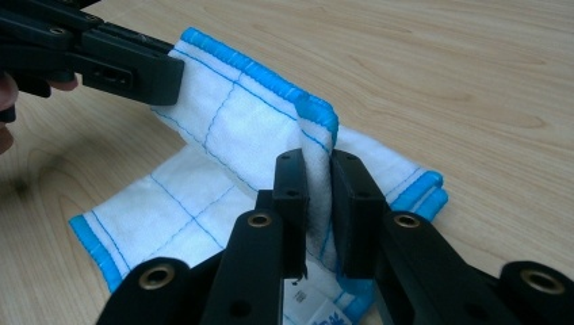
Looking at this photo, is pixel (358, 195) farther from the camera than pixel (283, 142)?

No.

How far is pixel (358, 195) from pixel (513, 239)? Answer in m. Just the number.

0.111

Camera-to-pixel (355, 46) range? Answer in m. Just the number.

0.254

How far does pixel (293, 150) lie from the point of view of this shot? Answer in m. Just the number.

0.095

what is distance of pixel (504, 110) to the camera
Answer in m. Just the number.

0.185

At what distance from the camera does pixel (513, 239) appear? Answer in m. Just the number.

0.135

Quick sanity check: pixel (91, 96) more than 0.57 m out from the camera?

No.

